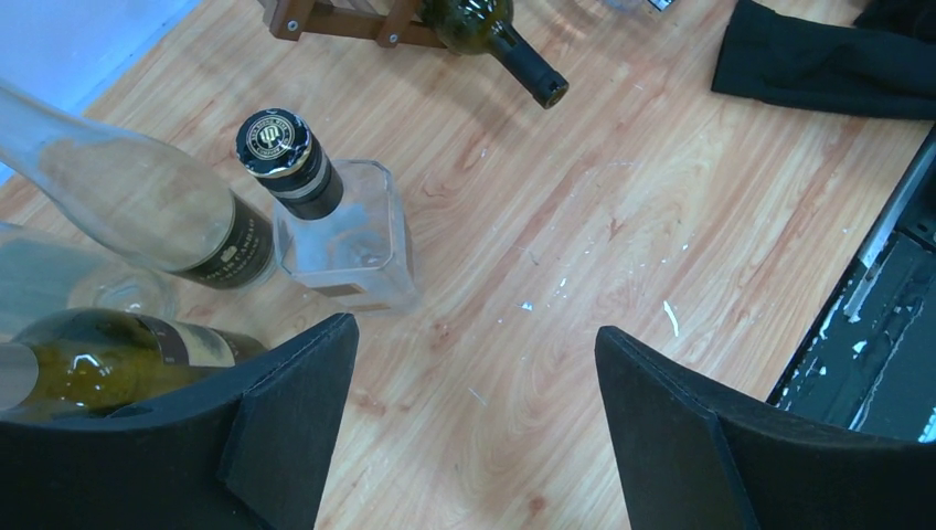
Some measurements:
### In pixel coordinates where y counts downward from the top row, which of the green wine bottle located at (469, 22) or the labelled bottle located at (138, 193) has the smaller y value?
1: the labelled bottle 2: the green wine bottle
2

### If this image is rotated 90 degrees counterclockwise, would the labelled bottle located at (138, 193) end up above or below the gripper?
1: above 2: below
2

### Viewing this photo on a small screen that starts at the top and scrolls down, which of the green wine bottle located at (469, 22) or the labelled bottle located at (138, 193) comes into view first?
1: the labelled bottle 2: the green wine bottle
2

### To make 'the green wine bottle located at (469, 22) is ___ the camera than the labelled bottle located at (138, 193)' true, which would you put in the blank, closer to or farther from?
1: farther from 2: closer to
1

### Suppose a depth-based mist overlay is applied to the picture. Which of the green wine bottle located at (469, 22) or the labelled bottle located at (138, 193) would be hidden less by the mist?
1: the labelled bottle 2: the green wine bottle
1

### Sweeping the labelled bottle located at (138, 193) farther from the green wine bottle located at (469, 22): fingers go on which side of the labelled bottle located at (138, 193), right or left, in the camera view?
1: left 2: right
2

